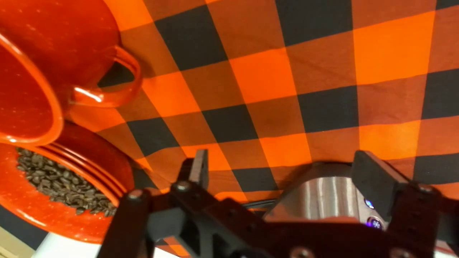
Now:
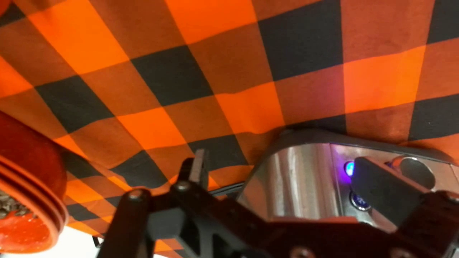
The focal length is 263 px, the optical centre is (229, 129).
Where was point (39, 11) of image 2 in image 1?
[147, 78]
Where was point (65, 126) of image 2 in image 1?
[143, 150]
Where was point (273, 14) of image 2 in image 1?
[308, 92]
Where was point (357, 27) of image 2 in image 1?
[369, 104]
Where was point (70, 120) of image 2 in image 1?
[147, 146]
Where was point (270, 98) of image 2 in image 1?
[301, 144]
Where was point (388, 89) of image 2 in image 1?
[393, 146]
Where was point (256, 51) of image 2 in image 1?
[294, 113]
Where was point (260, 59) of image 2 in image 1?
[296, 118]
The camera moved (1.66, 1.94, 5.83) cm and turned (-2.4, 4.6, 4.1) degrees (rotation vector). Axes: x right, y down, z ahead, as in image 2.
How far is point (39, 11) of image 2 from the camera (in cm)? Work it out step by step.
Same point in image 1: (147, 78)
Lens distortion: small
Without the rotation = (147, 78) rotated by (2.4, -4.6, -4.1) degrees = (118, 72)
Disparity in x = 118 - 39 = 79 px
Pixels from centre = 118 - 229 = -111 px
Depth = (focal length × move right - pixels from centre × move ahead) / disparity = (263 × 1.66 - (-111) × 5.83) / 79 = (436.58 - (-647.13)) / 79 = 1083.71 / 79 = 13.7 cm
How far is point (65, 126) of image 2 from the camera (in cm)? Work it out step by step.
Same point in image 1: (143, 150)
Lens distortion: small
Without the rotation = (143, 150) rotated by (2.4, -4.6, -4.1) degrees = (121, 146)
Disparity in x = 121 - 65 = 56 px
Pixels from centre = 121 - 229 = -108 px
Depth = (focal length × move right - pixels from centre × move ahead) / disparity = (263 × 1.66 - (-108) × 5.83) / 56 = (436.58 - (-629.64)) / 56 = 1066.22 / 56 = 19.0 cm
